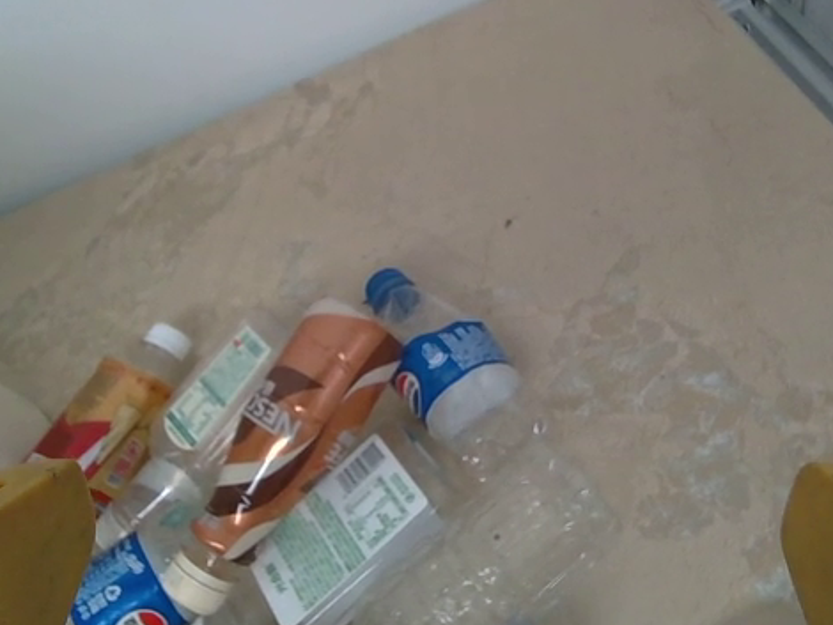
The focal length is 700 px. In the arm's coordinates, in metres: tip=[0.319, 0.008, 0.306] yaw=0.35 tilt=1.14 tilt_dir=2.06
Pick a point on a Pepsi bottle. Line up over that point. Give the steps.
Pepsi bottle: at (454, 362)
Where the gripper would land: below the picture
Offset right in the picture ~ -0.068 m
Offset up in the picture ~ 0.150 m
Picture right, in the arm's axes = (cos(yaw), sin(yaw)) = (cos(0.35), sin(0.35)) = (0.939, 0.343)
Picture up, in the arm's axes = (-sin(yaw), cos(yaw)) = (-0.343, 0.939)
Move = offset right * picture right + offset up * picture up = -0.068 * (0.939, 0.343) + 0.150 * (-0.343, 0.939) = (-0.115, 0.118) m
New position = tip + move = (0.319, 0.008) + (-0.115, 0.118) = (0.204, 0.126) m
Distance to move = sqrt((-0.115)**2 + 0.118**2) = 0.165 m
Lined up to begin with (within 0.02 m)? 0.165 >= 0.02, so no
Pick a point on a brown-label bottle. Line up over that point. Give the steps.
Brown-label bottle: at (303, 408)
Where the gripper would land: below the picture
Offset right in the picture ~ -0.134 m
Offset up in the picture ~ 0.114 m
Picture right, in the arm's axes = (cos(yaw), sin(yaw)) = (cos(0.35), sin(0.35)) = (0.939, 0.343)
Picture up, in the arm's axes = (-sin(yaw), cos(yaw)) = (-0.343, 0.939)
Move = offset right * picture right + offset up * picture up = -0.134 * (0.939, 0.343) + 0.114 * (-0.343, 0.939) = (-0.165, 0.061) m
New position = tip + move = (0.319, 0.008) + (-0.165, 0.061) = (0.154, 0.069) m
Distance to move = sqrt((-0.165)**2 + 0.061**2) = 0.176 m
Lined up to begin with (within 0.02 m)? 0.176 >= 0.02, so no
